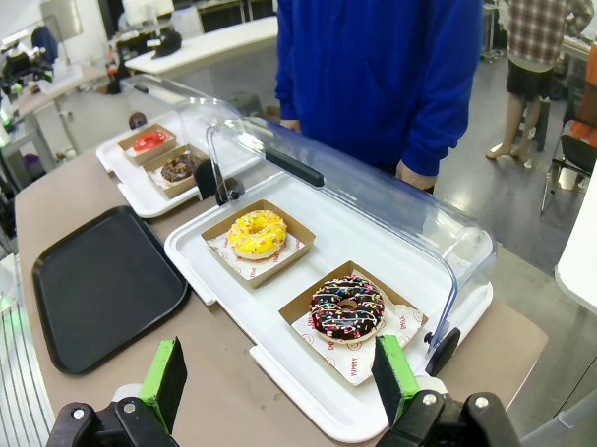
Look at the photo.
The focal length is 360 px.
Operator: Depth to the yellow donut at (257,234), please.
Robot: 54.8 centimetres.
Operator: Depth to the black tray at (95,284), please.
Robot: 54.9 centimetres.
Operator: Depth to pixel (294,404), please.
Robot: 37.9 centimetres.
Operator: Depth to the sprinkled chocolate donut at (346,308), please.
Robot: 42.1 centimetres.
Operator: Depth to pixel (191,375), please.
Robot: 41.5 centimetres.
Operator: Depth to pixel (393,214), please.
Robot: 32.9 centimetres.
